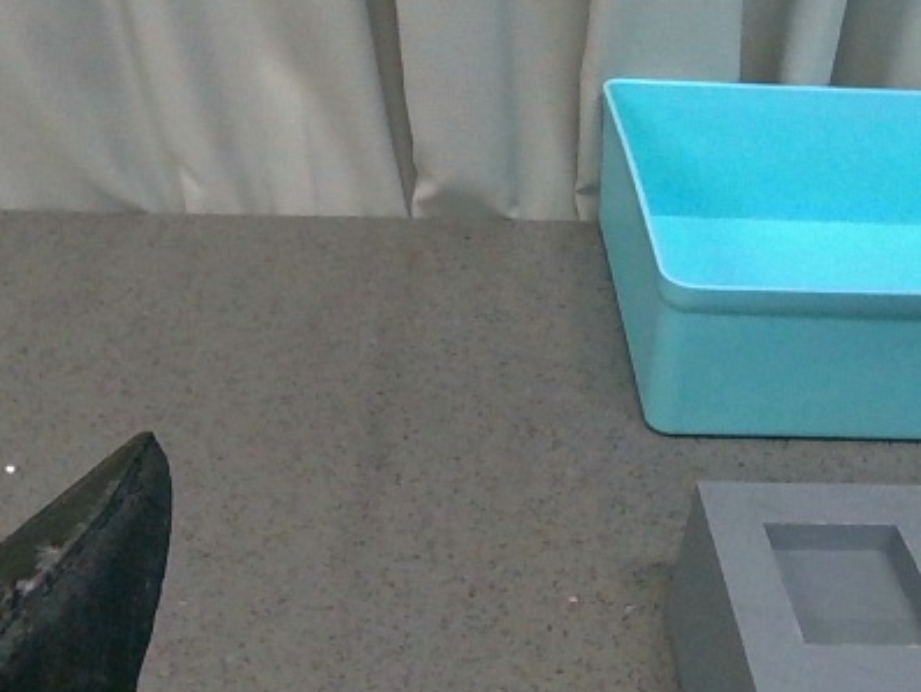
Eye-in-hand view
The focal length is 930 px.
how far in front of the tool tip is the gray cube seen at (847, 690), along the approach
100 mm ahead.
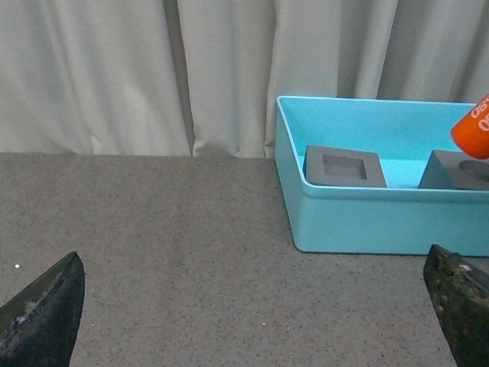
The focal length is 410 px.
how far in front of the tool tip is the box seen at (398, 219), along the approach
289 mm ahead.
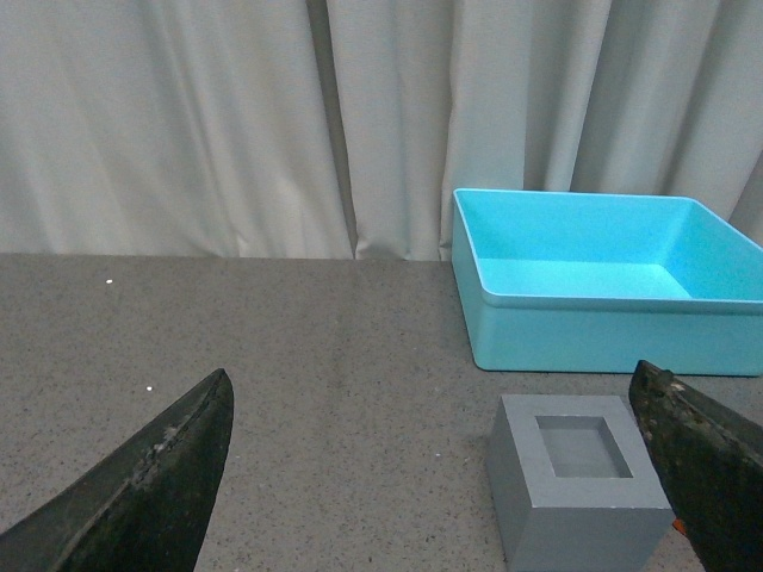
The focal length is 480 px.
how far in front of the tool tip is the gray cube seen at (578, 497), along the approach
103 mm ahead.
